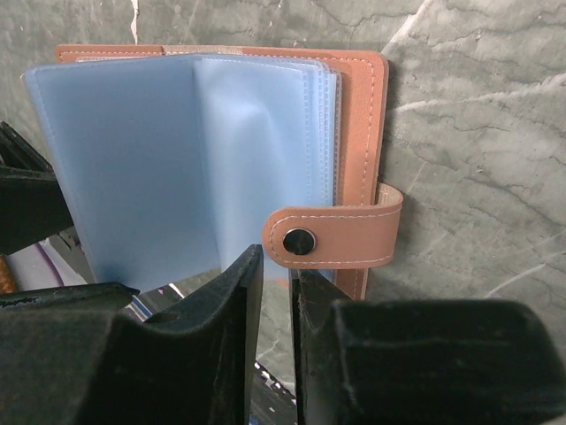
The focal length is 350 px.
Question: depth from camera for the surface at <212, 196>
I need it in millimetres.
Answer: Approximately 156 mm.

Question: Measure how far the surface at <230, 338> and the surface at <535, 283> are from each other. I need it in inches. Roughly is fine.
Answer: Approximately 4 in.

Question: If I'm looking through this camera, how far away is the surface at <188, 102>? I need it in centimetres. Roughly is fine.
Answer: Approximately 14 cm.

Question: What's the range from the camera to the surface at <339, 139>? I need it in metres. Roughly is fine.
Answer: Approximately 0.11 m.

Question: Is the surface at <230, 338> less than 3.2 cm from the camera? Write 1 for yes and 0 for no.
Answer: 0

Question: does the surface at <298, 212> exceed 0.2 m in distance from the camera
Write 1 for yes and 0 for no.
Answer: 0

